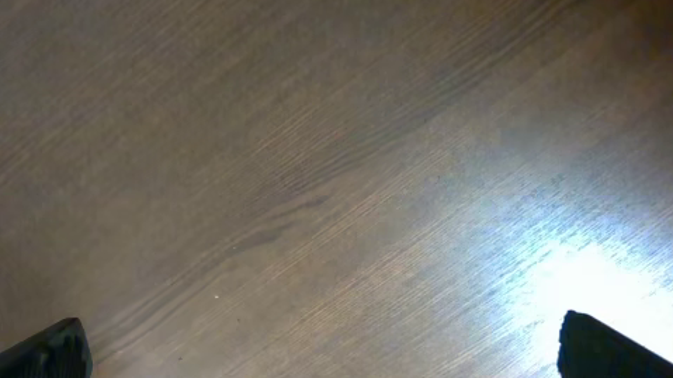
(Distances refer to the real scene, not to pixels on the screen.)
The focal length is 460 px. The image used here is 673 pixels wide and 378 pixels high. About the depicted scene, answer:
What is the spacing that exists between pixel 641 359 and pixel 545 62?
0.352m

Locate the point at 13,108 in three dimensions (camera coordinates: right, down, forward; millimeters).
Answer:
(-267, -66, 357)

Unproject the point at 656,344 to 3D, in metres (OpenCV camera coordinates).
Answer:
(0.281, 0.137, 0.421)

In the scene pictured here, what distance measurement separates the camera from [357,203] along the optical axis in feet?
1.265

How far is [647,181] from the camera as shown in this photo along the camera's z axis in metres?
0.400

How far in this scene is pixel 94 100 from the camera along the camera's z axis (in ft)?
1.182

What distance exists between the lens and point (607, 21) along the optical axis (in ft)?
1.245

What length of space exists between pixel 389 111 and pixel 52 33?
0.283 m

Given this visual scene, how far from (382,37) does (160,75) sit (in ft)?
0.602

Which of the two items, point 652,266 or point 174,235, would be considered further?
point 652,266

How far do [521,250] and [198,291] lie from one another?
27.9cm

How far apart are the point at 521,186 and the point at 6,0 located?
451 millimetres

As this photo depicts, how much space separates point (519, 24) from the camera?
1.231ft

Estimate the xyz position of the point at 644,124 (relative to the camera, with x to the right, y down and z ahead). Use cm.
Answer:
(25.6, -5.4, 39.3)

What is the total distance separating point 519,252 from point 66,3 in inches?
16.86

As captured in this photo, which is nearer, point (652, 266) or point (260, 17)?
point (260, 17)

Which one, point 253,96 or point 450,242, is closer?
point 253,96

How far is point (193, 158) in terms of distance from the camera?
37.2 centimetres

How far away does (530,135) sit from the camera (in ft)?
1.272

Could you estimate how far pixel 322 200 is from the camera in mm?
383

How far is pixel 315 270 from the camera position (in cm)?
39.1
